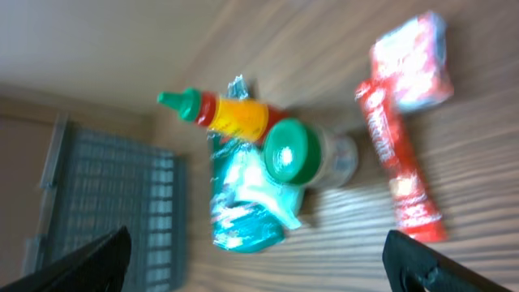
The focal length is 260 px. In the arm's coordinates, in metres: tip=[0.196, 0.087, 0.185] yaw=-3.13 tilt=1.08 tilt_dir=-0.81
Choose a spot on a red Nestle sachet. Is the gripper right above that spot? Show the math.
Red Nestle sachet: pixel (418, 216)
Going straight down, the gripper lands at: (448, 230)
Gap right in the image: about -0.014 m
Gap up in the image: about 0.011 m
Image right, in the arm's axes = (cos(yaw), sin(yaw)) = (cos(-3.13), sin(-3.13)) = (-1.000, -0.012)
Image up, in the arm's axes = (-sin(yaw), cos(yaw)) = (0.012, -1.000)
Move = gap right * image right + gap up * image up = -0.014 * (-1.000, -0.012) + 0.011 * (0.012, -1.000) = (0.014, -0.011) m
Target = tip + move = (0.196, 0.087) + (0.014, -0.011) = (0.210, 0.076) m
Distance to move = sqrt(0.014^2 + (-0.011)^2) = 0.018 m
Lined up (within 0.02 m)? 0.018 < 0.02, so yes
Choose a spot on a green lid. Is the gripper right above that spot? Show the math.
Green lid: pixel (290, 147)
Going straight down, the gripper lands at: (448, 230)
Gap right in the image: about -0.096 m
Gap up in the image: about 0.076 m
Image right, in the arm's axes = (cos(yaw), sin(yaw)) = (cos(-3.13), sin(-3.13)) = (-1.000, -0.012)
Image up, in the arm's axes = (-sin(yaw), cos(yaw)) = (0.012, -1.000)
Move = gap right * image right + gap up * image up = -0.096 * (-1.000, -0.012) + 0.076 * (0.012, -1.000) = (0.097, -0.075) m
Target = tip + move = (0.196, 0.087) + (0.097, -0.075) = (0.293, 0.012) m
Distance to move = sqrt(0.097^2 + (-0.075)^2) = 0.123 m
Lined up (within 0.02 m)? 0.123 >= 0.02, so no
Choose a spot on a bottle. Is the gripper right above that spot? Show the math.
Bottle: pixel (244, 118)
Going straight down, the gripper lands at: (448, 230)
Gap right in the image: about -0.182 m
Gap up in the image: about 0.133 m
Image right, in the arm's axes = (cos(yaw), sin(yaw)) = (cos(-3.13), sin(-3.13)) = (-1.000, -0.012)
Image up, in the arm's axes = (-sin(yaw), cos(yaw)) = (0.012, -1.000)
Move = gap right * image right + gap up * image up = -0.182 * (-1.000, -0.012) + 0.133 * (0.012, -1.000) = (0.184, -0.131) m
Target = tip + move = (0.196, 0.087) + (0.184, -0.131) = (0.380, -0.044) m
Distance to move = sqrt(0.184^2 + (-0.131)^2) = 0.226 m
Lined up (within 0.02 m)? 0.226 >= 0.02, so no
